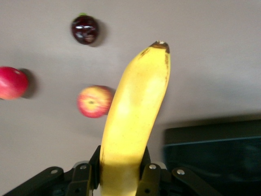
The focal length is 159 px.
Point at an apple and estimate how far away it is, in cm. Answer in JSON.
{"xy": [94, 102], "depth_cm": 33.6}
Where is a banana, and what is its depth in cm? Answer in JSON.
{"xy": [135, 123], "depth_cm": 11.5}
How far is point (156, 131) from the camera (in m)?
0.396
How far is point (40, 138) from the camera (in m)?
0.446
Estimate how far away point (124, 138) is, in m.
0.117
